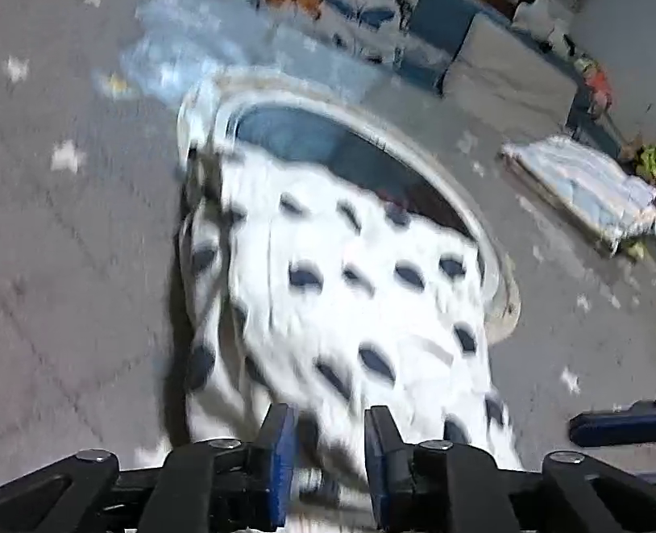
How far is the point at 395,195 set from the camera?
511 millimetres

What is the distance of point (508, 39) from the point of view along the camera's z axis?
2.21 metres

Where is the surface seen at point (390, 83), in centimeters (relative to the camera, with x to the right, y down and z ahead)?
(8.1, -23.8, 75.5)

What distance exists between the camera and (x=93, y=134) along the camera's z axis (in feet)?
1.13

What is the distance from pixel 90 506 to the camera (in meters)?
0.08

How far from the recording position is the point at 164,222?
1.055ft

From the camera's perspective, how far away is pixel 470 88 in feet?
7.31

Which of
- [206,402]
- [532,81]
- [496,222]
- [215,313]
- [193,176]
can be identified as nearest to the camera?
[206,402]

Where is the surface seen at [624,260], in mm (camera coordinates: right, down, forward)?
(411, -9, 763)

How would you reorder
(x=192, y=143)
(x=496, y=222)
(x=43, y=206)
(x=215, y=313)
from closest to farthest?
(x=215, y=313) → (x=43, y=206) → (x=192, y=143) → (x=496, y=222)

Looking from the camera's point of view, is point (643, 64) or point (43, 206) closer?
point (43, 206)

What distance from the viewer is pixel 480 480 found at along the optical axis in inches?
3.56

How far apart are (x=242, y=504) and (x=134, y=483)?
1.9 centimetres

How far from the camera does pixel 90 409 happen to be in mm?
218

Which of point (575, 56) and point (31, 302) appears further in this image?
point (575, 56)

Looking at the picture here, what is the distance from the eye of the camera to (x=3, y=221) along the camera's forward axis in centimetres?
25.9

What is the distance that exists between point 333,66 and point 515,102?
5.952 ft

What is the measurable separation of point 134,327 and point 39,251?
59 millimetres

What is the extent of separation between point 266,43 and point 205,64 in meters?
0.15

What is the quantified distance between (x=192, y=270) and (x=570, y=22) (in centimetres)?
338.4

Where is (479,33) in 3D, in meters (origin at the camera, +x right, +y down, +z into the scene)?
(0.599, -0.922, 2.203)

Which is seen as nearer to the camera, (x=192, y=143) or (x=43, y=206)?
(x=43, y=206)

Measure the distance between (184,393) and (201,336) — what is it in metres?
0.03
